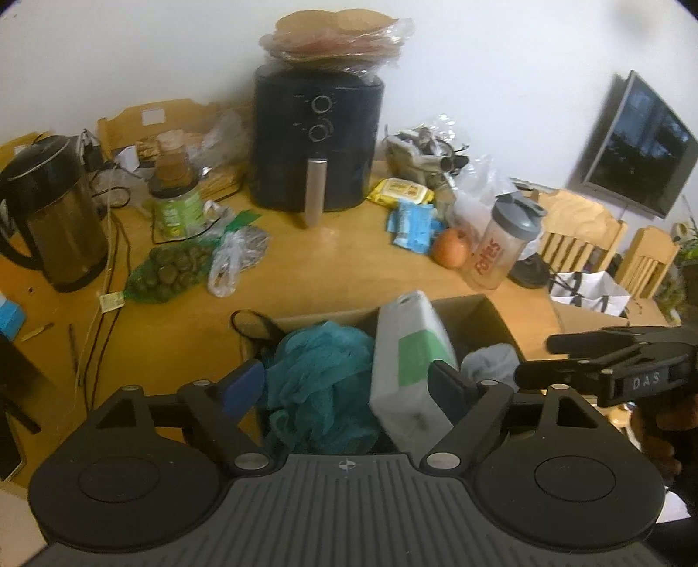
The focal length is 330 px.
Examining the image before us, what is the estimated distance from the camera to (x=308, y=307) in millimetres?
507

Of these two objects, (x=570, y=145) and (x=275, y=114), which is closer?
(x=275, y=114)

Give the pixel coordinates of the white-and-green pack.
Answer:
[408, 371]

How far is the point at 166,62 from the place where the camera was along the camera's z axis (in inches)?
24.97

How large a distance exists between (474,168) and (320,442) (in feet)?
2.15

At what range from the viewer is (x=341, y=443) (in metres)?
0.20

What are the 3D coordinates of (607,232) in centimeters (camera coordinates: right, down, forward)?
(76.1, -16.7, 70.1)

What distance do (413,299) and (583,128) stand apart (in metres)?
1.25

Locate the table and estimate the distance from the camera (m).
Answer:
(332, 271), 0.565 m

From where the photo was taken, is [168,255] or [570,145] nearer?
[168,255]

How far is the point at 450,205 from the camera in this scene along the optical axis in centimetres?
68.0

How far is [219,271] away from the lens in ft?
1.64

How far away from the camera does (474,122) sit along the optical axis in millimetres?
901

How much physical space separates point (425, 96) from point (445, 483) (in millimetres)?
1020

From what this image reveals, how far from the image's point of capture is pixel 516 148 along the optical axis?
0.97 metres

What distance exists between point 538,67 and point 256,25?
874 mm

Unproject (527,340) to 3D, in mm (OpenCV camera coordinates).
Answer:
(334, 94, 522)

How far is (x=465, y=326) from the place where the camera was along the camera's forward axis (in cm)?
35.5

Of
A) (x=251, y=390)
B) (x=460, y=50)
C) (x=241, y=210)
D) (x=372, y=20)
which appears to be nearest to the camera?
(x=251, y=390)
